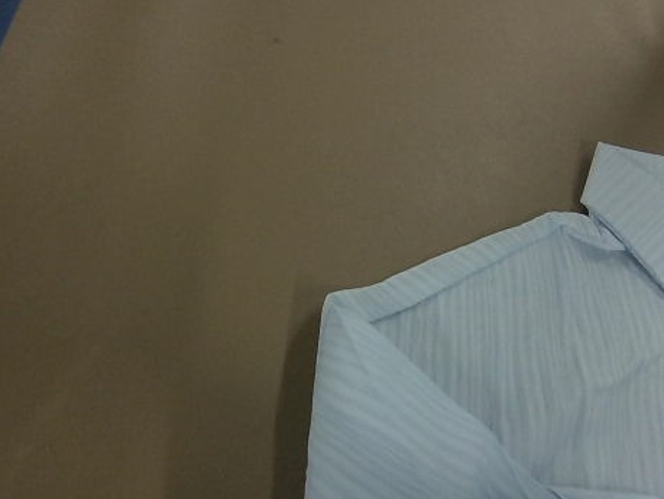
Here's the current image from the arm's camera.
Q: depth from camera for pixel x=188, y=334
Round it. Tell me briefly.
A: Pixel x=188, y=334 has a depth from the camera of 0.27 meters.
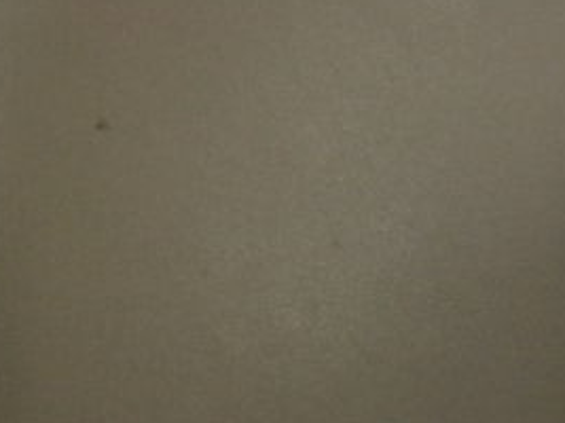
Q: depth from camera for pixel x=563, y=185
Round it. Tell me briefly.
A: Pixel x=563, y=185 has a depth from the camera of 0.32 meters.
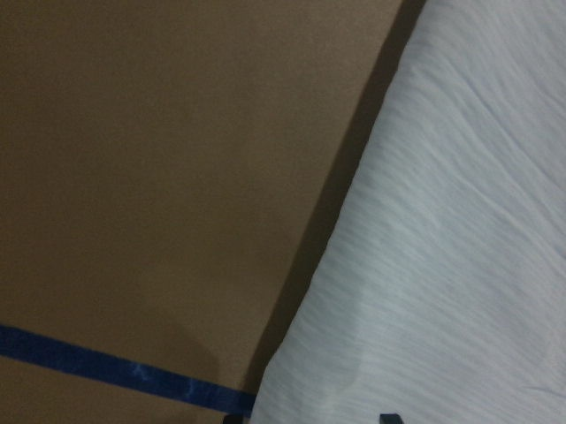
Q: depth from camera for pixel x=318, y=265
Round it. Tell me briefly.
A: Pixel x=318, y=265 has a depth from the camera of 0.17 meters.
